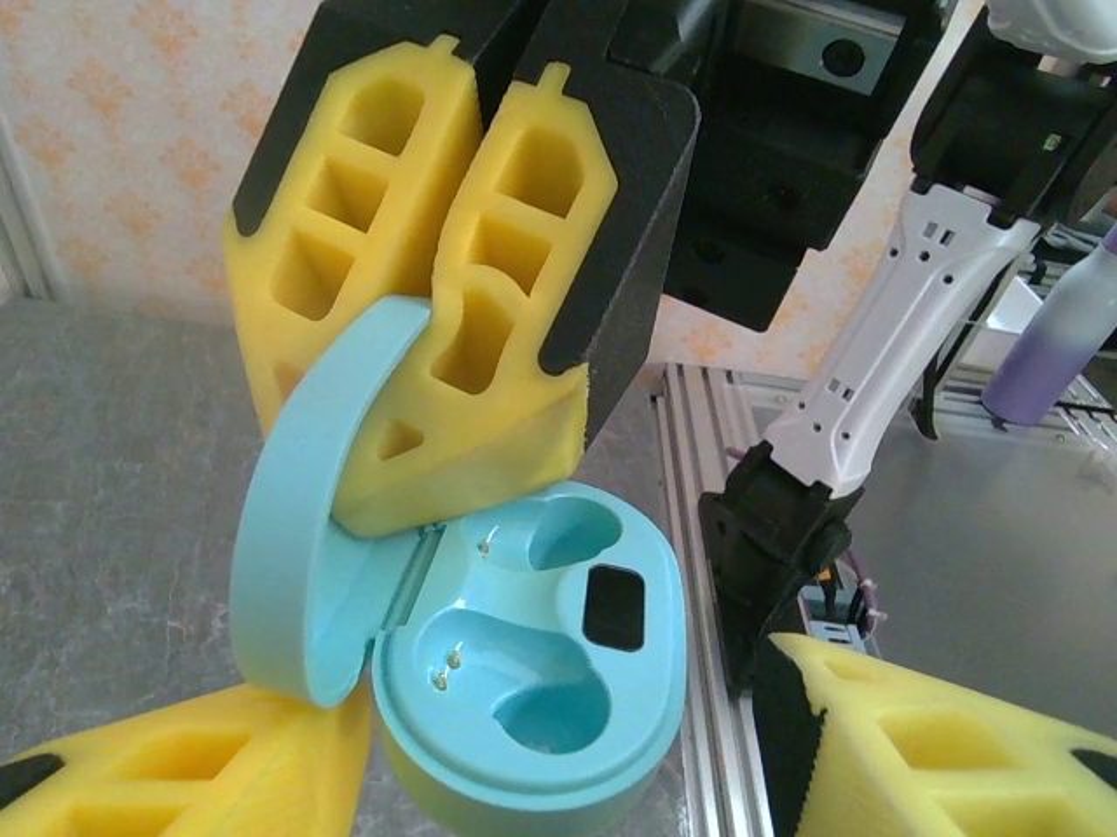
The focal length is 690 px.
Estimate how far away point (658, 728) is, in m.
0.079
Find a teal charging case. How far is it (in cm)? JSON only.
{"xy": [513, 628], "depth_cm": 9.1}
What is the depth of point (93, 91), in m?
0.650
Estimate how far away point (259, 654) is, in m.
0.068
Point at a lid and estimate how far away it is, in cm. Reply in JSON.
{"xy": [308, 605], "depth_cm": 6.6}
